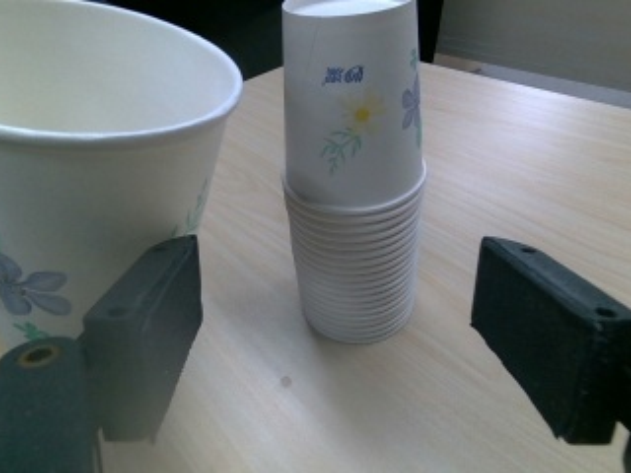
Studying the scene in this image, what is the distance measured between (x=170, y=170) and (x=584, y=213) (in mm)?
330

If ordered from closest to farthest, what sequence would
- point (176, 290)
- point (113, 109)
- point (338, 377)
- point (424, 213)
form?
point (176, 290)
point (113, 109)
point (338, 377)
point (424, 213)

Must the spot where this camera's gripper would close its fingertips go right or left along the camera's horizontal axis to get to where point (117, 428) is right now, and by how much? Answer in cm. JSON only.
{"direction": "left", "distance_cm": 3.6}

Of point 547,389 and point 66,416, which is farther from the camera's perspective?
point 547,389

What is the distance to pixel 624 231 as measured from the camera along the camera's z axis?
1.014ft

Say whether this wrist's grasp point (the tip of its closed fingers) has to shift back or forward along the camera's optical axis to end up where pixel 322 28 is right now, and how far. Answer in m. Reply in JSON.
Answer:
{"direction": "forward", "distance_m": 0.041}

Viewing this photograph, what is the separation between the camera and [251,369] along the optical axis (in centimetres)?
24.9

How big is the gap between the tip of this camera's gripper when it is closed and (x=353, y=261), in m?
0.103

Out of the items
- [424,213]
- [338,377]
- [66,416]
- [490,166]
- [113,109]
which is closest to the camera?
[66,416]

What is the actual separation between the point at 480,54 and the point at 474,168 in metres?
1.346

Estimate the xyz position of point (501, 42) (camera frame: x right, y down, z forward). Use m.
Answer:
(0.622, -0.650, 1.449)

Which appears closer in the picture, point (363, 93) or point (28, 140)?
point (28, 140)

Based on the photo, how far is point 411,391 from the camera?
0.233 meters

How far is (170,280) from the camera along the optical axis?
0.076m

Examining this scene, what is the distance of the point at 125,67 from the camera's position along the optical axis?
0.468 ft

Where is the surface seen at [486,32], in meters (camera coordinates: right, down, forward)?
(0.577, -0.692, 1.467)

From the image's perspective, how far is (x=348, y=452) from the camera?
0.210 metres

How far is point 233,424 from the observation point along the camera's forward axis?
0.225 metres

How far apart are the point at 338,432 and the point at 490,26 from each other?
157.5cm

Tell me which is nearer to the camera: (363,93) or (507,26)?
(363,93)

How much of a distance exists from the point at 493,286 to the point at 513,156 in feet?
1.121

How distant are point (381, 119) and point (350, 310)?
110 millimetres

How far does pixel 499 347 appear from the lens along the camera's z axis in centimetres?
9.6

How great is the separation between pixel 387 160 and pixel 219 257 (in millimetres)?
182

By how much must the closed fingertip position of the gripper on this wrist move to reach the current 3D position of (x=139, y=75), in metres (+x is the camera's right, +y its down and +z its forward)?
(-0.064, -0.061, 0.030)

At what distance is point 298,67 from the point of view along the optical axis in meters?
0.169

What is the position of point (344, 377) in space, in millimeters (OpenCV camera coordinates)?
(16, 79, 241)
